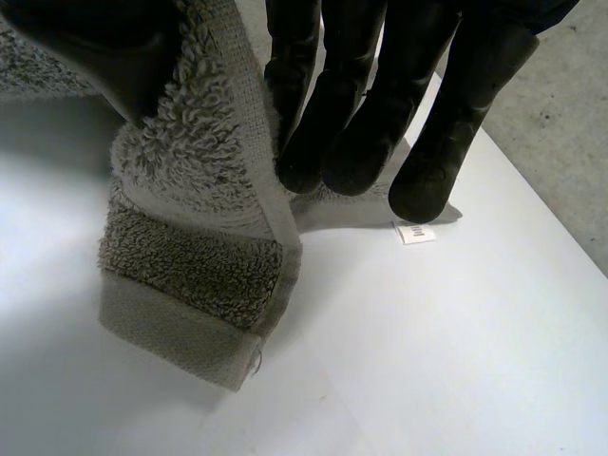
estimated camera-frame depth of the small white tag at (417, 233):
33.1 centimetres
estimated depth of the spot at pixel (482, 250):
39.2 centimetres
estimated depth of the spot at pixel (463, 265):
35.4 centimetres
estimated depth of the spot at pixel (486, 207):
45.9 centimetres
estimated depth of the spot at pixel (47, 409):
14.5 centimetres
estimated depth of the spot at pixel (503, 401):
28.0 centimetres
